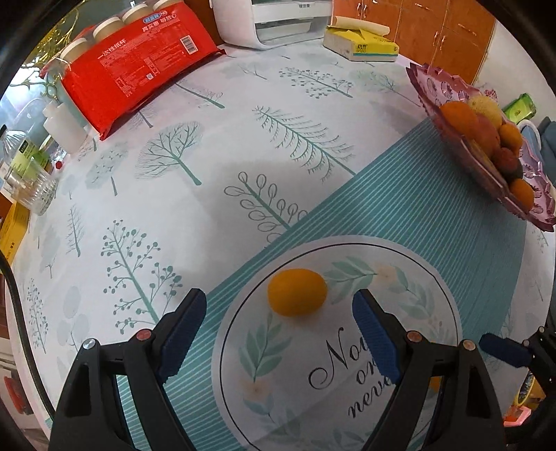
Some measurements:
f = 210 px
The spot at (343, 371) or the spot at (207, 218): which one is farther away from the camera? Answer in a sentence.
Looking at the spot at (343, 371) and the spot at (207, 218), the one further back is the spot at (207, 218).
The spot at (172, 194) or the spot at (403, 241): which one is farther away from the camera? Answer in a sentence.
Looking at the spot at (172, 194) and the spot at (403, 241), the one further back is the spot at (172, 194).
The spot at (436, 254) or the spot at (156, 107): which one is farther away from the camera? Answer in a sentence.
Looking at the spot at (436, 254) and the spot at (156, 107), the one further back is the spot at (156, 107).
